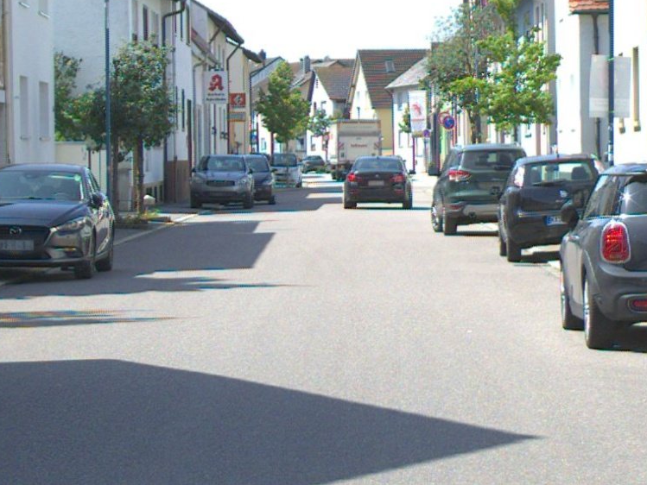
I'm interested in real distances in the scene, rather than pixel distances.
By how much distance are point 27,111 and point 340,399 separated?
138 feet

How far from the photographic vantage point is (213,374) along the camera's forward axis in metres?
19.9

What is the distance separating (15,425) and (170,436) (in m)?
1.25

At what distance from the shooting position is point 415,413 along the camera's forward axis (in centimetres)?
1714

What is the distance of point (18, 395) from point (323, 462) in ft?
14.8

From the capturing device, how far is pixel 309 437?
15.7 m

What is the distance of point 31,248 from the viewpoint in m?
36.9

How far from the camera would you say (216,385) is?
19.1m

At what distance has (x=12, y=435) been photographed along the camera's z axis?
1596 centimetres

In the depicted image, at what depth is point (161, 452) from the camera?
49.0ft

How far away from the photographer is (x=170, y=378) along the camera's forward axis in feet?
64.7

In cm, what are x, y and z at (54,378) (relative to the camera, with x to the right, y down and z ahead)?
(-182, 92, 2012)

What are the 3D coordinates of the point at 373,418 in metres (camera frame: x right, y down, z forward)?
(0.28, 1.00, 16.95)

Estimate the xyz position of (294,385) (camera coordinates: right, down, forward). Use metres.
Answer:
(-0.18, 0.91, 19.04)

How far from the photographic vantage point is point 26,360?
2184 centimetres
